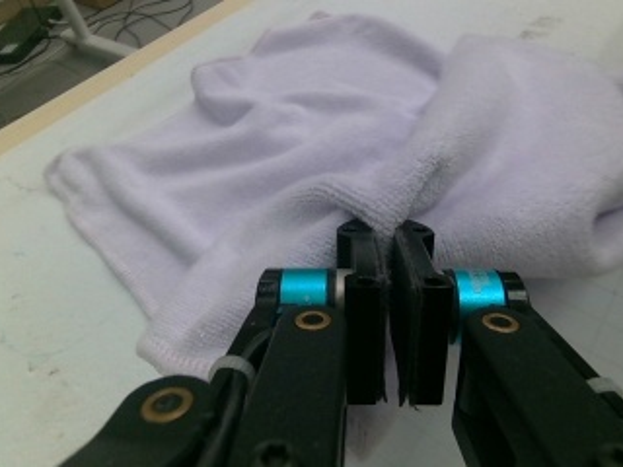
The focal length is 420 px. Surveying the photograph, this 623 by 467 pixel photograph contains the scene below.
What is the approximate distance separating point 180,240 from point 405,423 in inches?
6.83

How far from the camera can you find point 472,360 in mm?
68

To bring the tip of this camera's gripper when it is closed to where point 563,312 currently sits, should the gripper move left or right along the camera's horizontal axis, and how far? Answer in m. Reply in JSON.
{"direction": "right", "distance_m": 0.113}

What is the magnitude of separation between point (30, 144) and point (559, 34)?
48.6 centimetres

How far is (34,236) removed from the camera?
11.65 inches

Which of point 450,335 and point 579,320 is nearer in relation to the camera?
point 450,335

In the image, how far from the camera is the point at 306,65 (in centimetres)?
38.8

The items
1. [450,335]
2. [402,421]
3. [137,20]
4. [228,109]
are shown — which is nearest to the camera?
[450,335]

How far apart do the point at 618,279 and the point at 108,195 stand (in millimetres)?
330

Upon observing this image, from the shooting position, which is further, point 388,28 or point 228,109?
point 388,28

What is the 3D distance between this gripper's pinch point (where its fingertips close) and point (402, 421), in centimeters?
11.4

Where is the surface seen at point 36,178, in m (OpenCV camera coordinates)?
(-0.210, -0.043, 0.335)

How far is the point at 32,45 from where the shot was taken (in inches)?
70.60

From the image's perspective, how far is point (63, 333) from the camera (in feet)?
0.803

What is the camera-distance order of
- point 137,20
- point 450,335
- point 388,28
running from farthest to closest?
point 137,20 → point 388,28 → point 450,335

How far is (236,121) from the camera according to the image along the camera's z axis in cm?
34.1

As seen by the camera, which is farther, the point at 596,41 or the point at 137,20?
the point at 137,20

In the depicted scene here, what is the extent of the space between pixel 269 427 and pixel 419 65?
1.228 feet

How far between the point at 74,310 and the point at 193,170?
12.3cm

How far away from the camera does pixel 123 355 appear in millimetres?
231

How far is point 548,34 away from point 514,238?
1.224ft

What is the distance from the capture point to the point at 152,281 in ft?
0.849

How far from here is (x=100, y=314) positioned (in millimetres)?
249

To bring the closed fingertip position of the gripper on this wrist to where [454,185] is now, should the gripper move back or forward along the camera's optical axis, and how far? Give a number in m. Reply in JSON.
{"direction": "forward", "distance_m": 0.028}

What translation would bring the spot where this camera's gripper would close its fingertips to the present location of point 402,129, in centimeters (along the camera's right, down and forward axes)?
(5.1, -8.5, 20.4)

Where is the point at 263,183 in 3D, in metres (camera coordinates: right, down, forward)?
(-0.033, -0.035, 0.297)

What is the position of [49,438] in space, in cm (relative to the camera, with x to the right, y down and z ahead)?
(-12.5, 9.8, 20.9)
